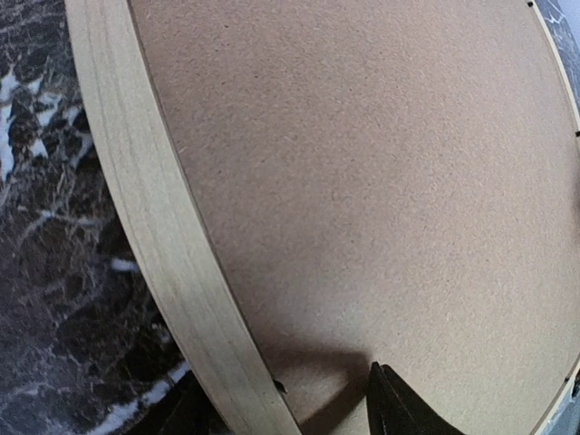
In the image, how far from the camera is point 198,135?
90 mm

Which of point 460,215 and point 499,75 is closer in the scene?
point 460,215

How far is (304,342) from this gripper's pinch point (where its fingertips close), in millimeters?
15

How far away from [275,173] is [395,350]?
7.9cm

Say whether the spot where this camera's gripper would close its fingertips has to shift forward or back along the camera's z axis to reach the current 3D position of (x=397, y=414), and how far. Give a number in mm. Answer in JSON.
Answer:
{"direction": "back", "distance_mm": 31}

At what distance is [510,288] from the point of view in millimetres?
130

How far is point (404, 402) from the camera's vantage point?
6.5 centimetres

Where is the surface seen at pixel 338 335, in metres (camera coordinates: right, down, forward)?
(0.019, 0.040, 0.100)

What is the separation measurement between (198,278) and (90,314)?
4.0 cm

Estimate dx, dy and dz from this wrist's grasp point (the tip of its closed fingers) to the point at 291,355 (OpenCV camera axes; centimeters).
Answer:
(0.1, -0.9, 0.3)

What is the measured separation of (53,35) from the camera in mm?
77

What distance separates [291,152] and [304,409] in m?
0.087

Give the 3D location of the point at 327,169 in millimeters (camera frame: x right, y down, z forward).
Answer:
(15, -17, 102)

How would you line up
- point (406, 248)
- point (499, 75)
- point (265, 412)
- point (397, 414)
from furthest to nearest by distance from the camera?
point (499, 75), point (406, 248), point (265, 412), point (397, 414)

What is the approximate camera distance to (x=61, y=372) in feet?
0.257

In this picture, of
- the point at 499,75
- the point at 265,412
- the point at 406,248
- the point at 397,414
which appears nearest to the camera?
the point at 397,414

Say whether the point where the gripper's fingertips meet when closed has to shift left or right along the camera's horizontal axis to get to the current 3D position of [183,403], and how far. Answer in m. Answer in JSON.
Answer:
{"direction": "left", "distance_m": 0.028}

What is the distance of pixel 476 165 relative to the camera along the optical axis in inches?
5.01

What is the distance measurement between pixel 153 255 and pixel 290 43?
8.4 cm

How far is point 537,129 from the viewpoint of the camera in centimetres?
15.6

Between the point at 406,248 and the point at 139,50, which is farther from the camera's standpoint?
the point at 406,248

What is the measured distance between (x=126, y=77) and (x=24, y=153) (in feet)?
0.141

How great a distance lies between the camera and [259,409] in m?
0.084

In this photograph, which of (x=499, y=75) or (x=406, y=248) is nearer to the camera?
(x=406, y=248)

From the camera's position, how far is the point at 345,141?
0.104 m

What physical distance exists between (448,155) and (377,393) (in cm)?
10.1

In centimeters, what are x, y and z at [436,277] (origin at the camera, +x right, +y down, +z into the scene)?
(6.3, 2.4, 11.5)
